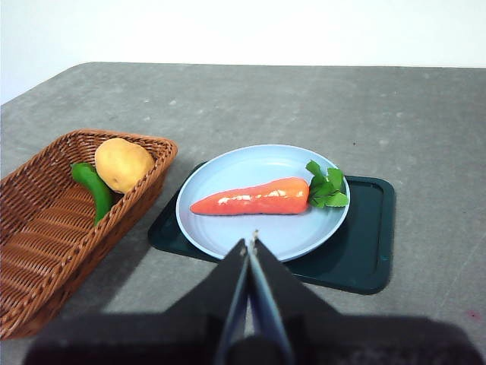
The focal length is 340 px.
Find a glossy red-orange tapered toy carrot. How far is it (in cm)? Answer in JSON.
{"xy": [254, 196], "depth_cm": 38.2}
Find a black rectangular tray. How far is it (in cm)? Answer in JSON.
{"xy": [364, 243], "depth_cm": 35.5}
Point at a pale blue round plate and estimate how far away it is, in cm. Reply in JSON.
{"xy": [228, 229], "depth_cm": 38.8}
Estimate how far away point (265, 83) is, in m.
0.703
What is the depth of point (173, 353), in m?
0.053
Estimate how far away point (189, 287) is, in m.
0.346
